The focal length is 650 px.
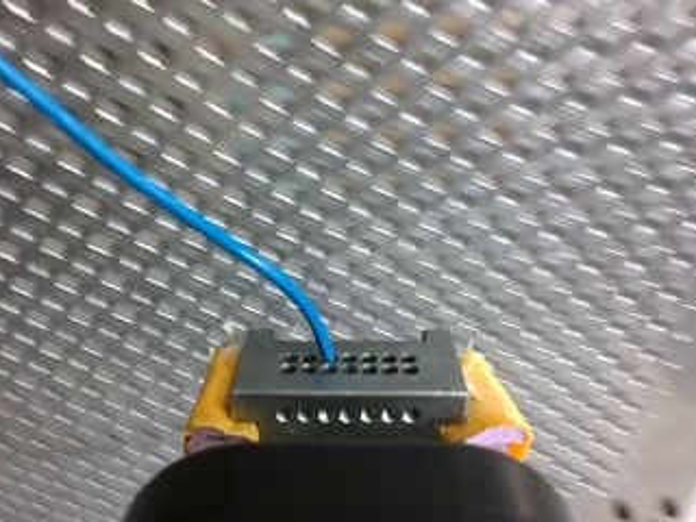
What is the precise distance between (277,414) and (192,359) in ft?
0.730

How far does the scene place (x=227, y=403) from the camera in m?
0.115

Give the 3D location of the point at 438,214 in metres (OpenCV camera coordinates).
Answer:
(0.038, -0.020, 0.276)

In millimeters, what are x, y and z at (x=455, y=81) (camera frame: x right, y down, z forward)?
(39, -65, 241)

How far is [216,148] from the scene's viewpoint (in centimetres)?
25.4

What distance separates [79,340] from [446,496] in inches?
10.79

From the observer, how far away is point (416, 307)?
12.13 inches

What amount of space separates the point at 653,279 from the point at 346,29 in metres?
0.181

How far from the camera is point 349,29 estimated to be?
0.748ft

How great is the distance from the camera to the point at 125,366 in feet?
1.065

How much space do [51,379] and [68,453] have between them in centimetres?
6.2

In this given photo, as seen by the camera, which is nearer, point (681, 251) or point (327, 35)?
point (327, 35)

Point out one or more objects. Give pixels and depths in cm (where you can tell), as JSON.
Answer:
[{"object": "grey connector", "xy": [349, 381], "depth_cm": 11.2}, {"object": "blue cable", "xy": [125, 172]}]

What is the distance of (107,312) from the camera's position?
0.991 ft

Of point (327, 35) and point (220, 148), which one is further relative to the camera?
point (220, 148)

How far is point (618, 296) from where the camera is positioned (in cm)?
30.8

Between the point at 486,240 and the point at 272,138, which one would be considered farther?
the point at 486,240

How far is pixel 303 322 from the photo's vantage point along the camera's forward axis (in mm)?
310
